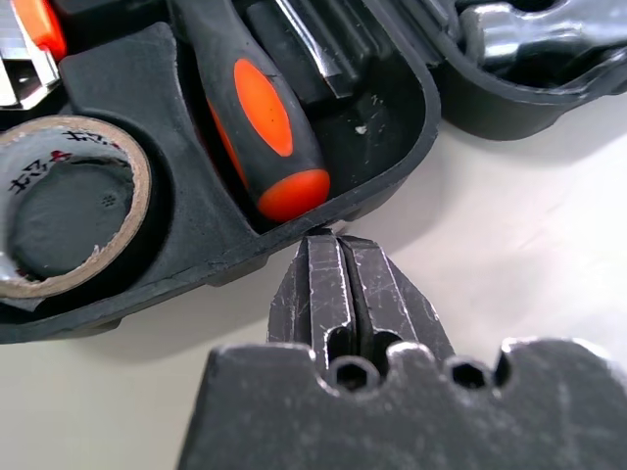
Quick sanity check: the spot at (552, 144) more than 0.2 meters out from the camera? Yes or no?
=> no
